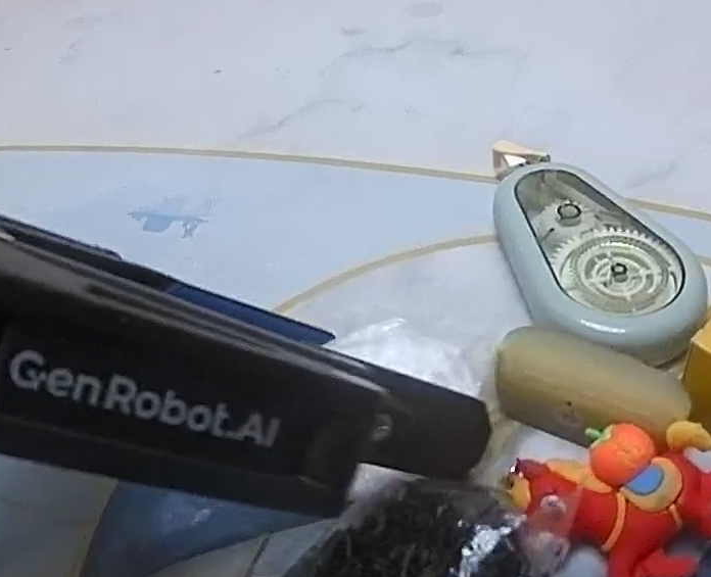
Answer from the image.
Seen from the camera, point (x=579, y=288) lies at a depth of 20.7 centimetres.
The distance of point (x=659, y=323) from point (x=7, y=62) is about 43.4 centimetres.
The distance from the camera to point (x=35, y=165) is 34.2 centimetres.
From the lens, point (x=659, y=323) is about 19.1 centimetres away.
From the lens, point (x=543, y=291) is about 21.0 centimetres away.
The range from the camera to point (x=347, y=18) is 38.1 centimetres.
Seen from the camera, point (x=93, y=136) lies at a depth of 34.7 centimetres.
